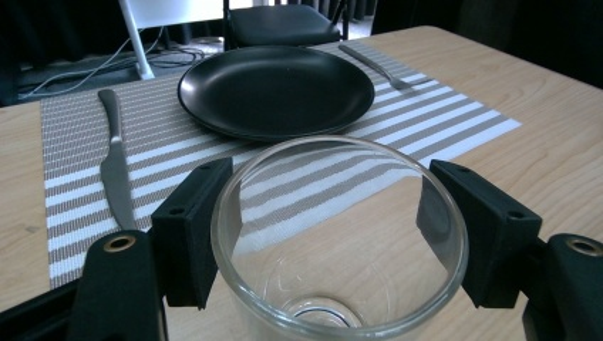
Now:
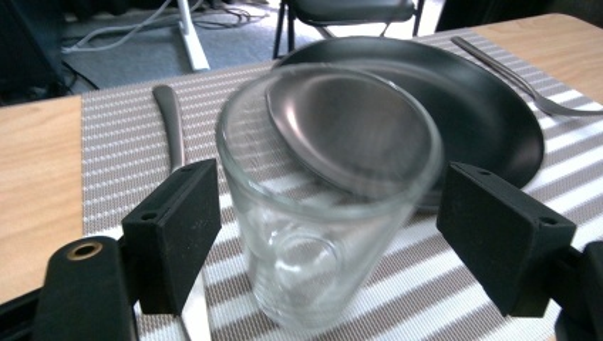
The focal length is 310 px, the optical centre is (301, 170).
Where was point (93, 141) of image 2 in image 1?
[50, 128]
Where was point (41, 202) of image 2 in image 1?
[11, 166]
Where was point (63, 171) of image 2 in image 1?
[27, 147]
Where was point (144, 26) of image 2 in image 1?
[101, 69]
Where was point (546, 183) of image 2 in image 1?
[384, 128]
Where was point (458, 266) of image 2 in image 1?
[310, 175]
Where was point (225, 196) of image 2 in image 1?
[151, 151]
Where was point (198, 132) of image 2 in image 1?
[133, 117]
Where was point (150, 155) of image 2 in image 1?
[95, 133]
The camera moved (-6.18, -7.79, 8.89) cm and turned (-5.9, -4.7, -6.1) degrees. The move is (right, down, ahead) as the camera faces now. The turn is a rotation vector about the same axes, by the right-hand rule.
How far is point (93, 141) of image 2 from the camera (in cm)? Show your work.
Same point in image 1: (50, 128)
Lens distortion: small
Without the rotation = (50, 128) rotated by (5.9, 4.7, 6.1) degrees = (92, 74)
Disparity in y = 74 - 141 = -67 px
Pixels from centre = 74 - 170 = -96 px
Depth = (focal length * move down - pixels from centre * move ahead) / disparity = (310 * (-7.79) - (-96) * 8.89) / (-67) = (-2414.9 - (-853.44)) / (-67) = -1561.46 / (-67) = 23.3 cm
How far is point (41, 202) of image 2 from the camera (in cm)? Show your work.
Same point in image 1: (11, 166)
Lens distortion: small
Without the rotation = (11, 166) rotated by (5.9, 4.7, 6.1) degrees = (56, 108)
Disparity in y = 108 - 202 = -94 px
Pixels from centre = 108 - 170 = -62 px
Depth = (focal length * move down - pixels from centre * move ahead) / disparity = (310 * (-7.79) - (-62) * 8.89) / (-94) = (-2414.9 - (-551.18)) / (-94) = -1863.72 / (-94) = 19.8 cm
